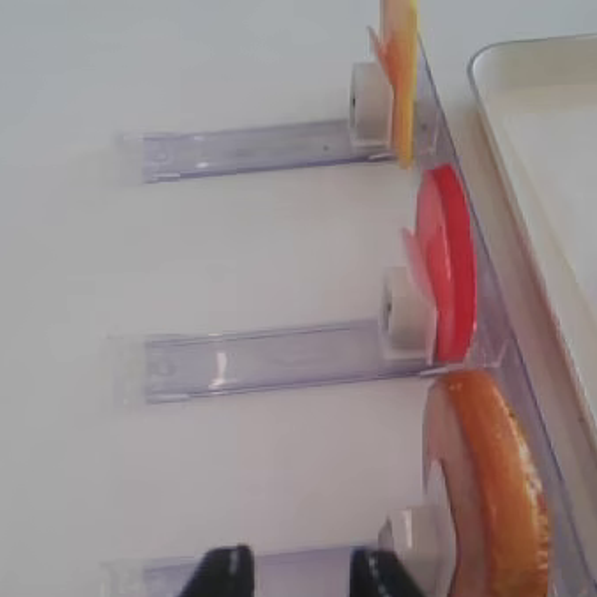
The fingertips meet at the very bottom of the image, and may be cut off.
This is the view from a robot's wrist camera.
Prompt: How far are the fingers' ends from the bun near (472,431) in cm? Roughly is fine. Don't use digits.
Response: twelve centimetres

